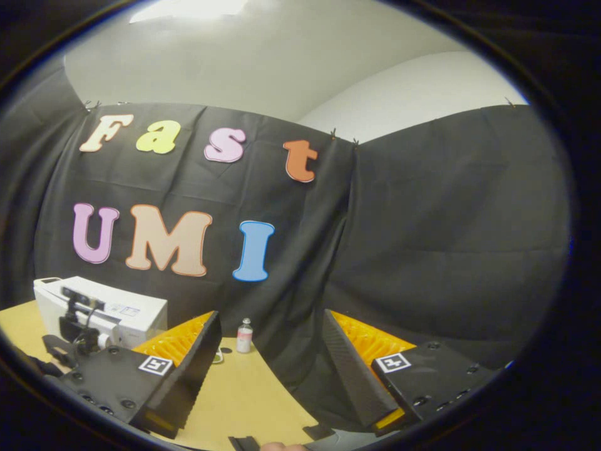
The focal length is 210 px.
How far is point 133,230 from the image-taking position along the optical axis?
652mm

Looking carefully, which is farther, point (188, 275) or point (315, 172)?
point (315, 172)

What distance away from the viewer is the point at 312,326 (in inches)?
39.73

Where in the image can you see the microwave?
(133, 312)

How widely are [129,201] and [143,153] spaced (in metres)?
0.286

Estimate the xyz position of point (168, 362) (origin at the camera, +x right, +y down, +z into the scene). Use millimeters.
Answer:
(-56, 71, 55)

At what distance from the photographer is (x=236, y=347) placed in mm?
703

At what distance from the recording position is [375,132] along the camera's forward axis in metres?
1.196

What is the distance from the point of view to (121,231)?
24.49 inches

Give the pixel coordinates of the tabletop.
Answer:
[240,401]

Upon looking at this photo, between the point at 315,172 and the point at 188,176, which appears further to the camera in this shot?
the point at 315,172

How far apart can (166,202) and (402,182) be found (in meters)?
1.091

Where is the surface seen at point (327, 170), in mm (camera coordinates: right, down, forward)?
(164, -362, 1121)

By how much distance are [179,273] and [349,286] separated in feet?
2.564

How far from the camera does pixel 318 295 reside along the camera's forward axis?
103.3cm

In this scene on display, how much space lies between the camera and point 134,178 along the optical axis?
668 millimetres

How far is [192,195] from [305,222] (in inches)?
22.82

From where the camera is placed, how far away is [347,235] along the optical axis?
3.473ft

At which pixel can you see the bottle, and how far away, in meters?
(244,336), 0.702 meters

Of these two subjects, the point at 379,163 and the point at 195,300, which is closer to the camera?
the point at 195,300
